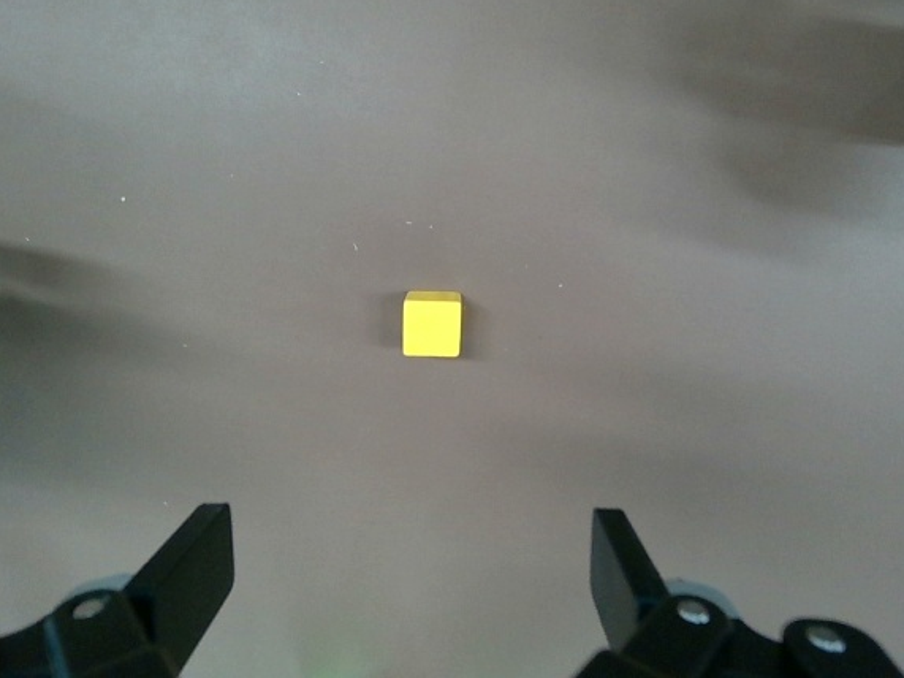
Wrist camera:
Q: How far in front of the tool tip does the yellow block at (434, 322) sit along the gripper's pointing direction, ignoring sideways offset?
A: 14 inches forward.
